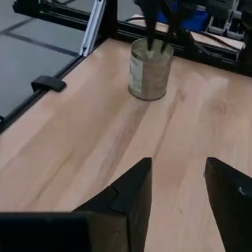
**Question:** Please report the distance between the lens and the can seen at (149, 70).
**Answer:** 16 inches

